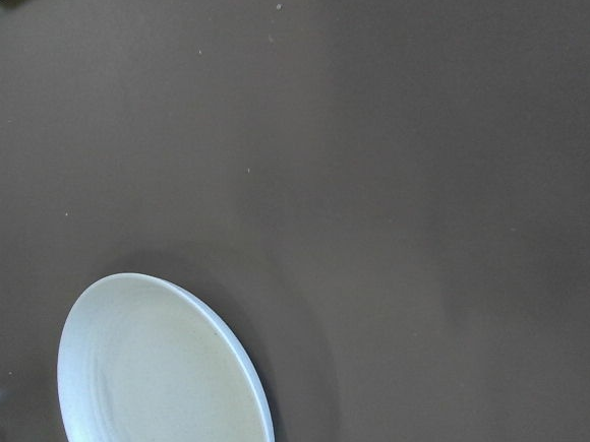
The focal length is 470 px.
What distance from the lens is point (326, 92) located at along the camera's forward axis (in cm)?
23.8

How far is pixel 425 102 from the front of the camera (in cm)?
21.3

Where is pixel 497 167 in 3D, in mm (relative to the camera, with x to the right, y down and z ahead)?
(86, -23, 199)

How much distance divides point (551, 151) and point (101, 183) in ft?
0.93

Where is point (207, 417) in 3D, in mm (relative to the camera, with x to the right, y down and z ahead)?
(-55, 124, 295)

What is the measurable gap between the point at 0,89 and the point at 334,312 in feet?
1.13

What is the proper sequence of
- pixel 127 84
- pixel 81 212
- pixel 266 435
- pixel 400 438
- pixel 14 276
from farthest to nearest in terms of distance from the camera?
pixel 14 276, pixel 81 212, pixel 127 84, pixel 266 435, pixel 400 438

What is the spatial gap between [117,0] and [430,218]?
9.88 inches

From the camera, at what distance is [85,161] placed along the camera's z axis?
13.54 inches

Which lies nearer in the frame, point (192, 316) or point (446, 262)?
point (446, 262)

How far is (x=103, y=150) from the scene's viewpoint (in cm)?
33.3

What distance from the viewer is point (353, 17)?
226mm

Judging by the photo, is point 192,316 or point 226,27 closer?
point 226,27

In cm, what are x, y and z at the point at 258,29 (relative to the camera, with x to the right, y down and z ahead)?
(-2.0, -10.4, 25.5)

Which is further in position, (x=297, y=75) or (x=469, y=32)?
(x=297, y=75)

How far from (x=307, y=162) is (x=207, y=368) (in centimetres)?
14.3

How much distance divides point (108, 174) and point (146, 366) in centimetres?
13.7

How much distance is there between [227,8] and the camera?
0.870 ft

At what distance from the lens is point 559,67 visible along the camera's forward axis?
0.18m

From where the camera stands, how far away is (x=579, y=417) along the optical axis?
0.19m

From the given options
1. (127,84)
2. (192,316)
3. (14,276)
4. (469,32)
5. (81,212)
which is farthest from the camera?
(14,276)

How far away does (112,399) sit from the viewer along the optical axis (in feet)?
1.14
